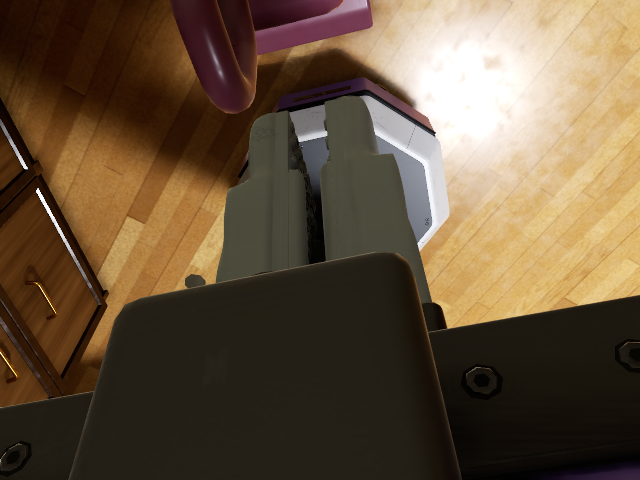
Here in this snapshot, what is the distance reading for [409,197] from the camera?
1.340m

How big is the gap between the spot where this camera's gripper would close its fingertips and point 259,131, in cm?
2.1

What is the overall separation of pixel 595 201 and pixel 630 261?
0.851ft

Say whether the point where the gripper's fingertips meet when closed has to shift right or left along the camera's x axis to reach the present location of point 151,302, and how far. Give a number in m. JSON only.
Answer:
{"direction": "left", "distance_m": 0.017}

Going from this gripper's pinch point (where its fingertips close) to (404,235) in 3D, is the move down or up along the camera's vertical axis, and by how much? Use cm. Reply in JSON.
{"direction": "down", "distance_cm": 2.4}

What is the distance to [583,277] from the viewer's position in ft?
5.796

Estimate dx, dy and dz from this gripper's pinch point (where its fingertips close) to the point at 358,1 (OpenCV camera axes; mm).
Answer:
(87, -510, 1124)

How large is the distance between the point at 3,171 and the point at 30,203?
11.1 cm

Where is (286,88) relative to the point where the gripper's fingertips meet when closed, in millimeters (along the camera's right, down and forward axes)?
(-85, -362, 1301)

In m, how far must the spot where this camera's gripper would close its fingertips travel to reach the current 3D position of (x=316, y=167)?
1.152

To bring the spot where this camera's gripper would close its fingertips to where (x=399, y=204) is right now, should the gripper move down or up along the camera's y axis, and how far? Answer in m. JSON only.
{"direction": "down", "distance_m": 0.018}

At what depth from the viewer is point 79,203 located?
1.629m

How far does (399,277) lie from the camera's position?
0.054 meters

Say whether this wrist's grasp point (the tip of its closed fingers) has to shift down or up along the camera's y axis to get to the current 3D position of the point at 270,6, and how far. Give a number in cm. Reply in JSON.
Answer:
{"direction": "up", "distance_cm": 27.7}

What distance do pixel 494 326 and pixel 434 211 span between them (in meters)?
1.315

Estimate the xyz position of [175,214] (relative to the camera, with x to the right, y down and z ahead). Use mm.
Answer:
(-417, -74, 1648)

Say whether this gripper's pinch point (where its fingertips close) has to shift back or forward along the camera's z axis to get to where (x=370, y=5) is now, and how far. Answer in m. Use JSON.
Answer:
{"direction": "forward", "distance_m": 1.139}

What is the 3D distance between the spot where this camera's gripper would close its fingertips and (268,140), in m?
0.023

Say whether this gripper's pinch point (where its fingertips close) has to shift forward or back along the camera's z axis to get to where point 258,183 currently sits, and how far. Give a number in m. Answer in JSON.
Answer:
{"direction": "back", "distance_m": 0.032}

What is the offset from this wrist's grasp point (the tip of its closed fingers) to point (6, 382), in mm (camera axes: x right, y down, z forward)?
(-679, 334, 1081)
